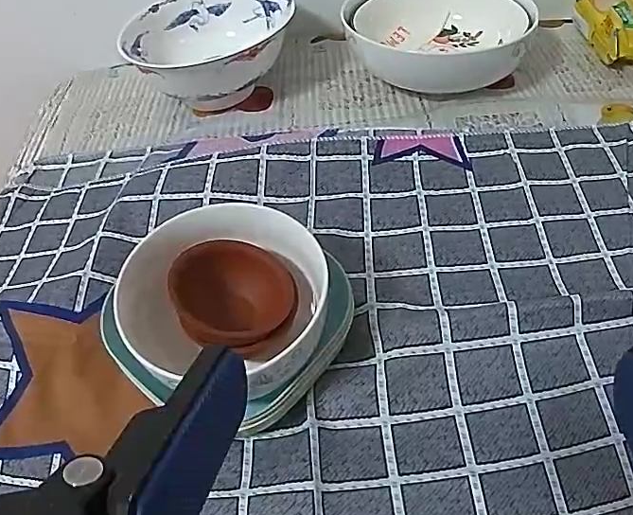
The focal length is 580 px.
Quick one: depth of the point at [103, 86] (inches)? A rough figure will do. I'd estimate 25 inches.
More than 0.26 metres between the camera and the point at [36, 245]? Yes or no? yes
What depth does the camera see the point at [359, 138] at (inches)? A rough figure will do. 19 inches, roughly.
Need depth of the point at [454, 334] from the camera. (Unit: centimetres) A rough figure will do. 34 centimetres, roughly.
